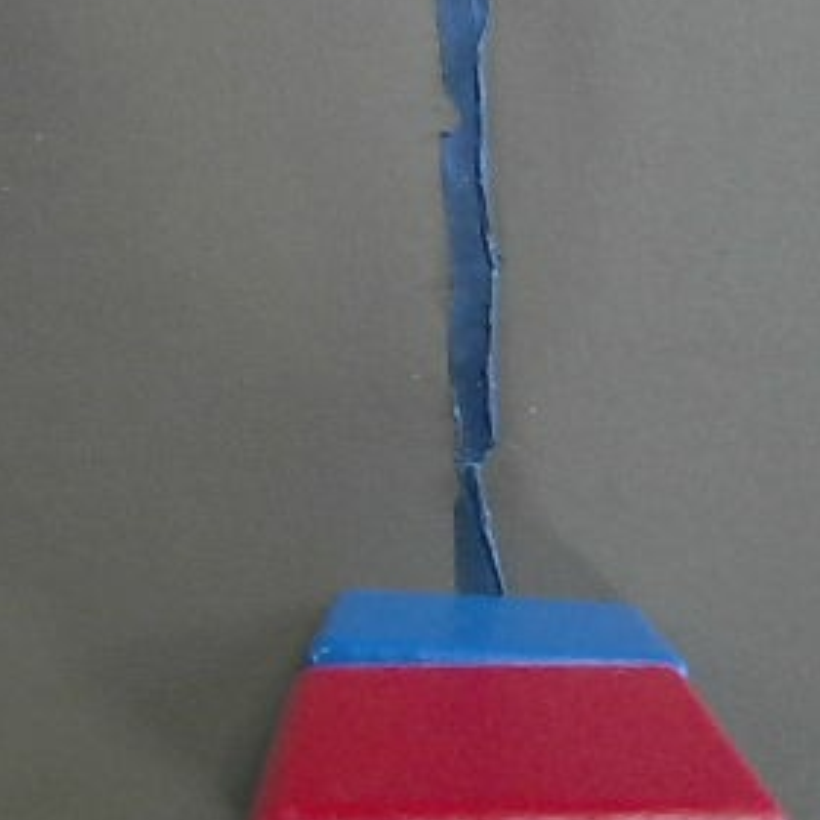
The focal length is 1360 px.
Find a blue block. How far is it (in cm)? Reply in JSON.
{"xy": [379, 628], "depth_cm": 20.3}
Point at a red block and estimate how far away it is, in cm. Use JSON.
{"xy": [443, 803], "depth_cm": 13.6}
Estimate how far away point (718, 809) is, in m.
0.136
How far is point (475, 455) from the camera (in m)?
0.233
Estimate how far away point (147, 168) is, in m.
0.239
